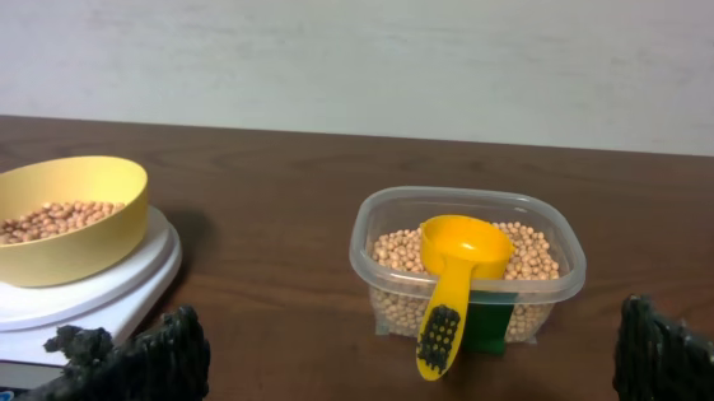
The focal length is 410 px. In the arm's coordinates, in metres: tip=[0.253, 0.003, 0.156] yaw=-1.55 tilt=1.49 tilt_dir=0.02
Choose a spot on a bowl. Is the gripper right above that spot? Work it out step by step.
Bowl: at (66, 215)
Spot straight below the gripper: below the picture
Gap right in the picture ≈ -0.260 m
Gap up in the picture ≈ 0.204 m
Picture right, in the arm's axes = (cos(yaw), sin(yaw)) = (cos(-1.55), sin(-1.55)) = (0.021, -1.000)
Picture up, in the arm's axes = (-sin(yaw), cos(yaw)) = (1.000, 0.021)
Move = gap right · picture right + gap up · picture up = -0.260 · (0.021, -1.000) + 0.204 · (1.000, 0.021) = (0.199, 0.264) m
Goal = tip + move = (0.253, 0.003) + (0.199, 0.264) = (0.452, 0.267) m
Distance to move = √(0.199² + 0.264²) = 0.331 m
Lined up (within 0.02 m)? 0.331 ≥ 0.02, so no
